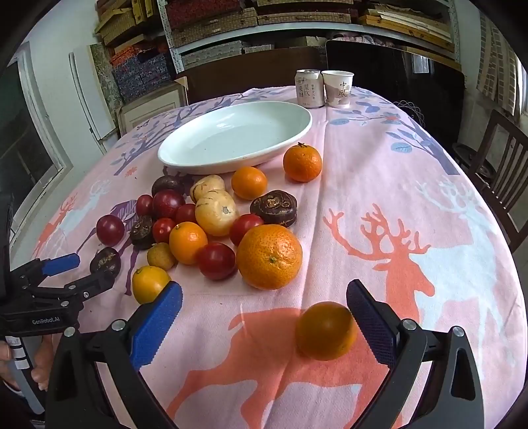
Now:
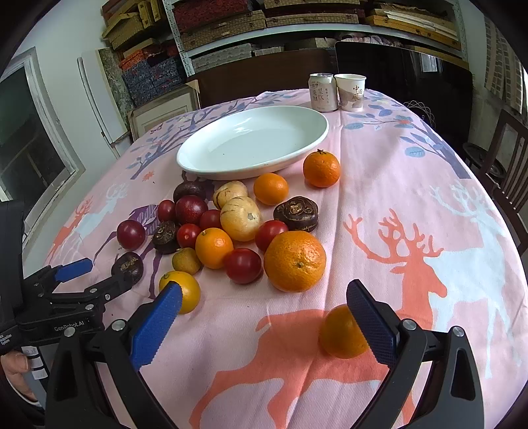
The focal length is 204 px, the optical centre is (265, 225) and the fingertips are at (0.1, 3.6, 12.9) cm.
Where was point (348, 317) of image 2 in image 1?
[327, 316]
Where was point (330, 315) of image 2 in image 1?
[307, 314]
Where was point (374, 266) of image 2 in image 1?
[355, 263]
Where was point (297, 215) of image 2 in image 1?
[274, 209]
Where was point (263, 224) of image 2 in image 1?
[238, 218]
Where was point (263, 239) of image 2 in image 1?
[238, 234]
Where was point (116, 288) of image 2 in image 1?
[96, 286]
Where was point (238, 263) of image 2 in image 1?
[211, 258]
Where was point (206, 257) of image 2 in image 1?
[179, 252]
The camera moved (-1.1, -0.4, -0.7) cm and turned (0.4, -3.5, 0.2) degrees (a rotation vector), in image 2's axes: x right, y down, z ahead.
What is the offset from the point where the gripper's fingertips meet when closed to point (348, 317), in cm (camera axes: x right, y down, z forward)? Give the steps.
In image 1: (327, 316)
Lens distortion: too large to triangulate
Estimated depth ≈ 10.8 cm
Right of the camera ≈ 5.1 cm
Down from the camera ≈ 5.7 cm
Offset = (right, down, depth) − fingertips = (5.1, 5.7, 10.8) − (0.1, 3.6, 12.9) = (5.0, 2.1, -2.1) cm
Between the fingers? maybe
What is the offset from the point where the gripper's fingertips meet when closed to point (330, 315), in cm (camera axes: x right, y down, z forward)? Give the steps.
In image 1: (307, 314)
Lens distortion: too large to triangulate
Estimated depth ≈ 11.9 cm
Right of the camera ≈ 4.2 cm
Down from the camera ≈ 5.9 cm
Offset = (right, down, depth) − fingertips = (4.2, 5.9, 11.9) − (0.1, 3.6, 12.9) = (4.1, 2.3, -1.0) cm
Between the fingers? no
